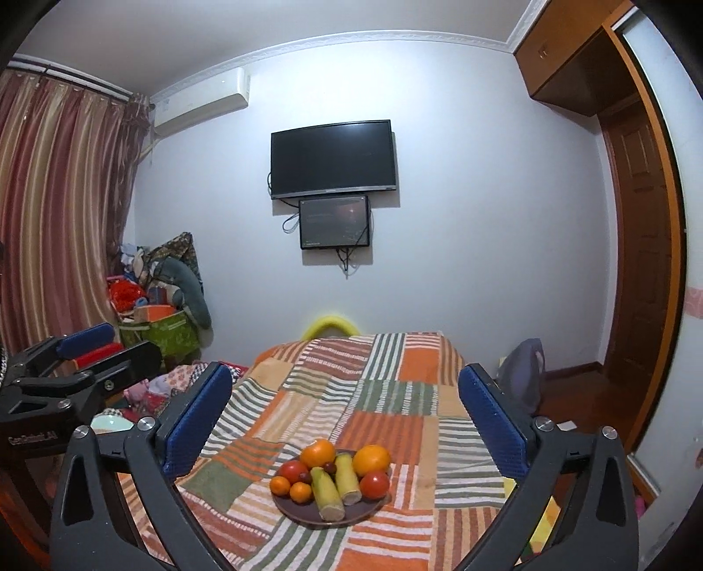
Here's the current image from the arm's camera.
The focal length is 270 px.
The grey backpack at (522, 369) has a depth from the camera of 4.1 feet.
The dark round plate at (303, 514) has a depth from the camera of 1.0 feet.
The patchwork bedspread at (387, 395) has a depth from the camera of 2.2 feet.
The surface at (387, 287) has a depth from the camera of 5.1 feet.
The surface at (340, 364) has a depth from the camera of 2.6 feet.
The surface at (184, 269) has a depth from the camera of 5.2 feet.
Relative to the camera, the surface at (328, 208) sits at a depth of 4.7 feet.
